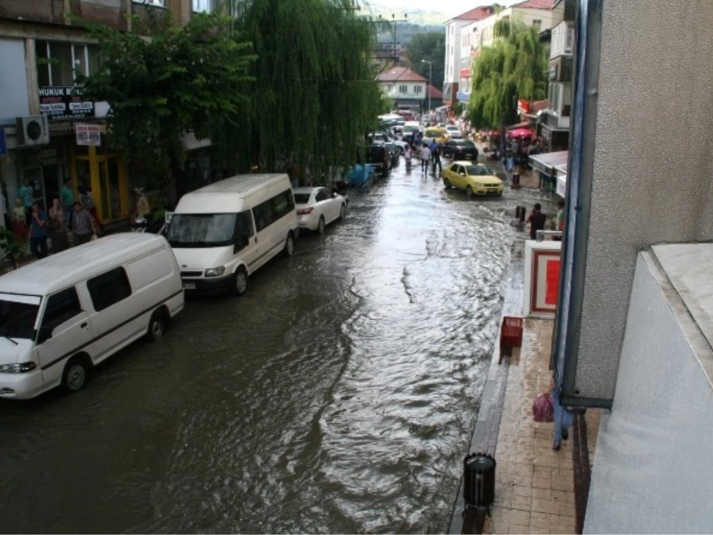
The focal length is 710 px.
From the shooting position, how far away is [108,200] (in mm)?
22449

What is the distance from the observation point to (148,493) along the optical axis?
8046mm

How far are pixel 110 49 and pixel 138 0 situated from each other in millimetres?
5751

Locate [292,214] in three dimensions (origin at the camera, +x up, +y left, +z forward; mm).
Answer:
(1460, 1752, 19596)

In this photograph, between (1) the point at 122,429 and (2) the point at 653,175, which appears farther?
(1) the point at 122,429

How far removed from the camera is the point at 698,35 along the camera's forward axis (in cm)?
387

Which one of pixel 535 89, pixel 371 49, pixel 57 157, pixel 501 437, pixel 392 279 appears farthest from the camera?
pixel 535 89

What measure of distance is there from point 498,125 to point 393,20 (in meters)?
20.6

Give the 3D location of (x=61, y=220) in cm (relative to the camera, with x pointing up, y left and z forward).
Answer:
(117, 741, 1804)

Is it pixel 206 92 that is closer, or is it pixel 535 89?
pixel 206 92

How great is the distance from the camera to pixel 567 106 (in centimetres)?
3428

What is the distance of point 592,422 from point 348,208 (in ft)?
63.4

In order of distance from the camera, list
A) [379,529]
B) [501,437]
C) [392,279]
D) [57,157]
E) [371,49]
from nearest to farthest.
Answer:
[379,529]
[501,437]
[392,279]
[57,157]
[371,49]

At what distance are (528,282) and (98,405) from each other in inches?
256

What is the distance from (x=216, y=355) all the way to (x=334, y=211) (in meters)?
12.0

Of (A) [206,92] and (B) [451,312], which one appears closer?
(B) [451,312]

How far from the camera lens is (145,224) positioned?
64.8 feet

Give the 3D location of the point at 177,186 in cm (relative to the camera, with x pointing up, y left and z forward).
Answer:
(294, 645, 2589)

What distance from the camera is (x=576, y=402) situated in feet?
14.4

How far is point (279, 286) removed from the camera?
54.1ft

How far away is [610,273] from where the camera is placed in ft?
13.8

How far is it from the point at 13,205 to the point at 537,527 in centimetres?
1596

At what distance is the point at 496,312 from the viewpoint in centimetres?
1438
